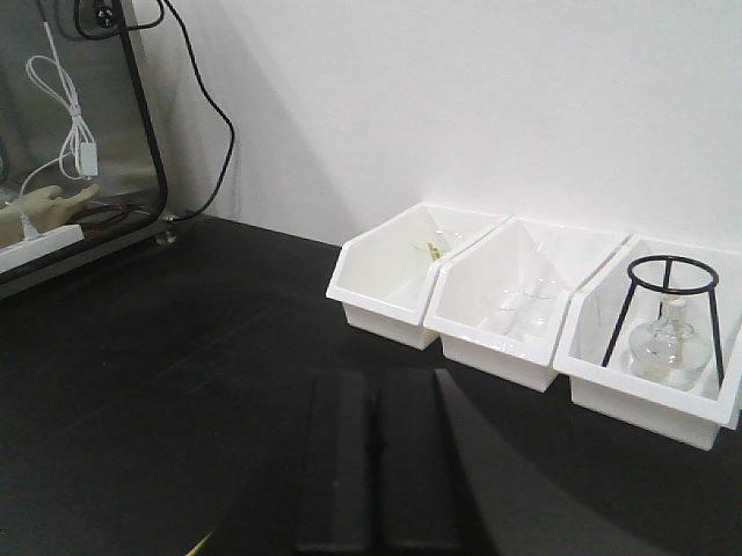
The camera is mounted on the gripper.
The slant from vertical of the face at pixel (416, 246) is 10°.
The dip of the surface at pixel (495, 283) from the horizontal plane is 86°.
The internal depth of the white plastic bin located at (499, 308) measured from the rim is 100 millimeters.
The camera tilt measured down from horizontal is 26°.
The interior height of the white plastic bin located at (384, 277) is 96 millimeters.
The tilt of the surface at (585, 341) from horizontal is 82°.
